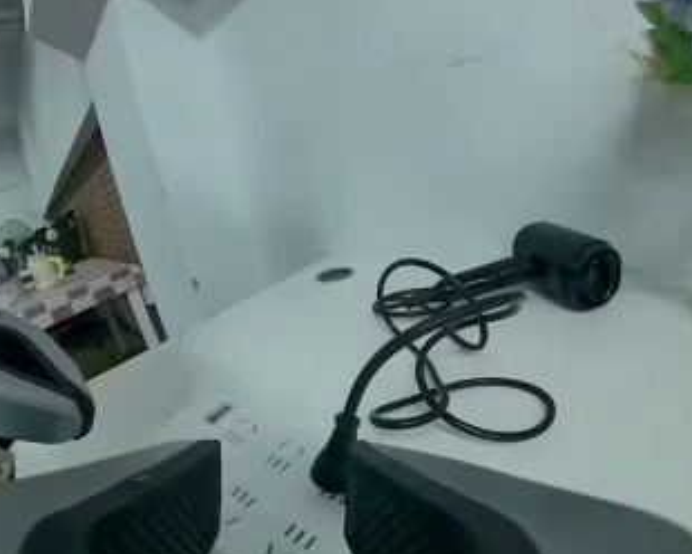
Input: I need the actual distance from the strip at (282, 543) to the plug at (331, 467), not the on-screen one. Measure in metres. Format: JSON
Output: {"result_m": 0.044}
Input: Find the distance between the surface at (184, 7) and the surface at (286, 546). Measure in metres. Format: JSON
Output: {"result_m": 1.037}
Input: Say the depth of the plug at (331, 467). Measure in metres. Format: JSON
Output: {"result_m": 0.155}
